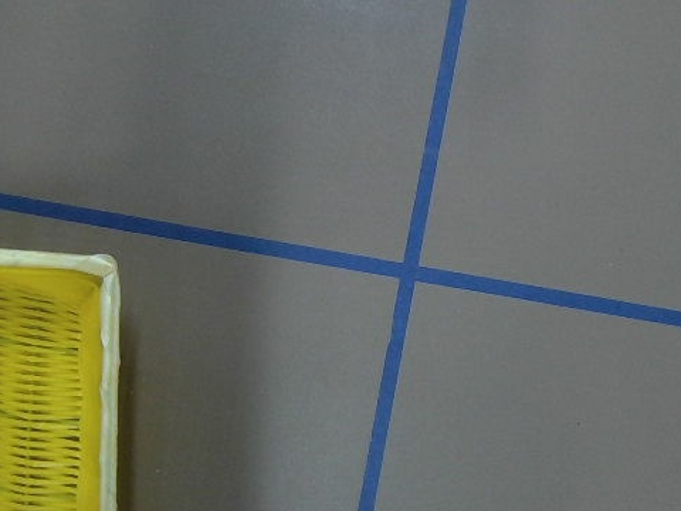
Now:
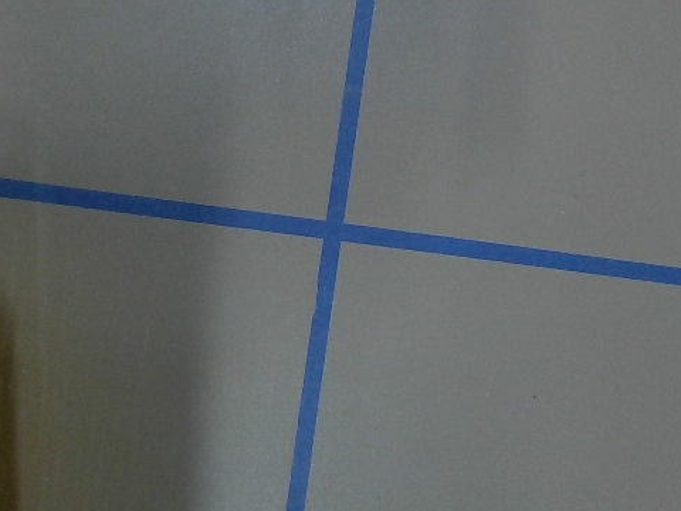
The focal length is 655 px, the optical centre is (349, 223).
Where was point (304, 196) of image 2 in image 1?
[385, 241]
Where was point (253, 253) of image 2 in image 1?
[339, 288]
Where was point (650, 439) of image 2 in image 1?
[679, 467]
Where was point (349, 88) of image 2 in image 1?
[428, 150]
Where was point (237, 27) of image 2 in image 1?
[335, 95]
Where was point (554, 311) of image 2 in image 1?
[598, 350]
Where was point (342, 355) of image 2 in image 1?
[412, 379]
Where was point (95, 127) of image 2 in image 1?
[212, 175]
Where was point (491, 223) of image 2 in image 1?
[546, 271]
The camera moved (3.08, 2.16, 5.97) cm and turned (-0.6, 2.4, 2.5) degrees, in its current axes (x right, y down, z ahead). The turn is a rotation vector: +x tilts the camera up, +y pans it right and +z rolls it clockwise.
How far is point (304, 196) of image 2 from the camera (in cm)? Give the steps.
Match in image 1: (385, 241)
Lens distortion: small
Without the rotation = (385, 241) rotated by (0.6, -2.4, -2.5) degrees = (358, 233)
Shift in x = 358 − 304 = 54 px
Pixels from centre = 358 − 349 = 9 px
Depth = (focal length × move right − pixels from centre × move ahead) ÷ shift = (655 × 3.08 − 9 × 5.97) ÷ 54 = (2017.4 − 53.73) ÷ 54 = 1963.67 ÷ 54 = 36.4 cm
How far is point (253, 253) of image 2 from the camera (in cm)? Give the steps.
Match in image 1: (339, 288)
Lens distortion: small
Without the rotation = (339, 288) rotated by (0.6, -2.4, -2.5) degrees = (314, 282)
Shift in x = 314 − 253 = 61 px
Pixels from centre = 314 − 349 = -35 px
Depth = (focal length × move right − pixels from centre × move ahead) ÷ shift = (655 × 3.08 − (-35) × 5.97) ÷ 61 = (2017.4 − (-208.95)) ÷ 61 = 2226.35 ÷ 61 = 36.5 cm
